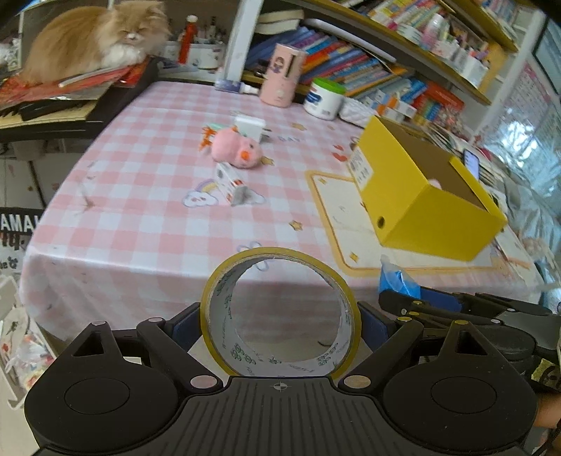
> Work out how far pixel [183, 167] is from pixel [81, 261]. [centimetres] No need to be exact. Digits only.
20
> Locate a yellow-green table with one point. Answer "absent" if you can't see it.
absent
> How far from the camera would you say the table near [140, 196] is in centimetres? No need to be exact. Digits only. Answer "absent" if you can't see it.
30
